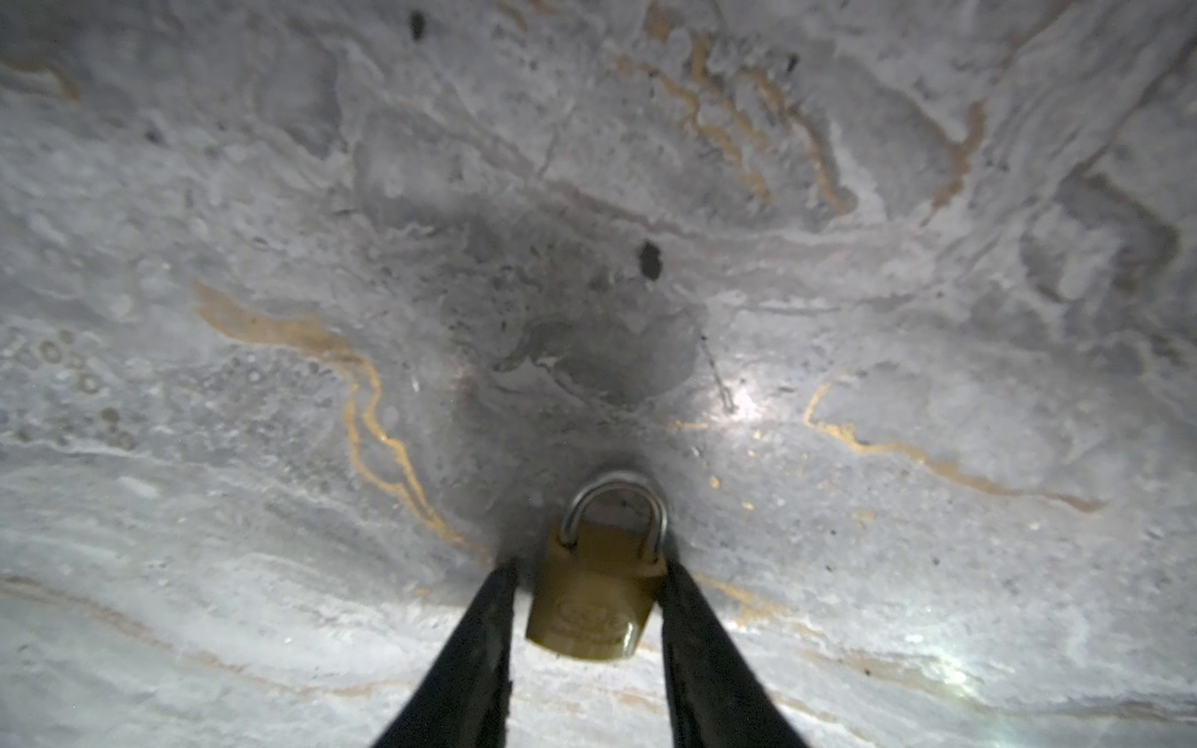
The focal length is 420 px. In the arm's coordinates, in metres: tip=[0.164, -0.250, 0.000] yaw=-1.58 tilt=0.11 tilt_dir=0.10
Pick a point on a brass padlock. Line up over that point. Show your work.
Brass padlock: pixel (593, 602)
Spot straight below the gripper: (584, 592)
Error right in the image: about 0.001 m
Error up in the image: about 0.008 m, after correcting for the viewing angle (in raw pixels, the point is below the landing spot)
Image right, in the arm's axes = (cos(yaw), sin(yaw)) = (cos(-1.58), sin(-1.58)) = (-0.009, -1.000)
Image up, in the arm's axes = (-sin(yaw), cos(yaw)) = (1.000, -0.009)
Move = error right * image right + error up * image up = 0.001 * (-0.009, -1.000) + 0.008 * (1.000, -0.009) = (0.008, -0.001) m
Goal = tip + move = (0.164, -0.250) + (0.008, -0.001) = (0.172, -0.251) m
Length of the move = sqrt(0.008^2 + (-0.001)^2) = 0.008 m
Lined up already (within 0.02 m)? 0.008 < 0.02, so yes
